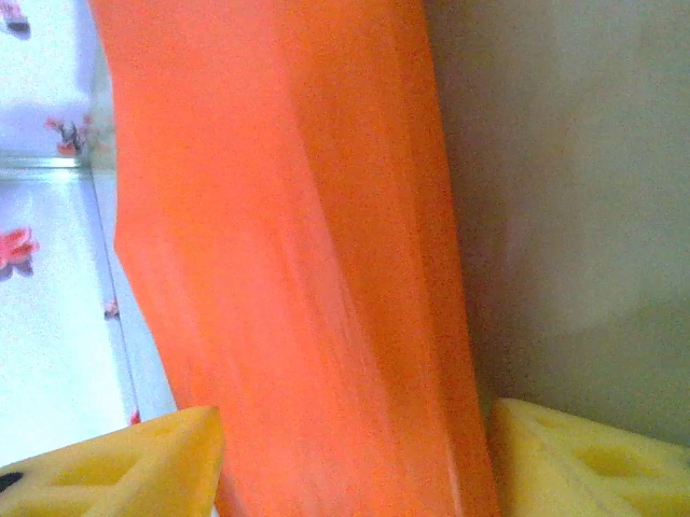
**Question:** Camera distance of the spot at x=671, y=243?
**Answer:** About 67 mm.

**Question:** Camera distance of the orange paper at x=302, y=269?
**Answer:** About 147 mm.

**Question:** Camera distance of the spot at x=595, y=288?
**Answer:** About 77 mm.

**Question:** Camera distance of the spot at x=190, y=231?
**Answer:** About 215 mm.

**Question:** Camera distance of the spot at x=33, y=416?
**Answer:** About 567 mm.

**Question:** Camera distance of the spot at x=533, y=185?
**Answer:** About 84 mm.

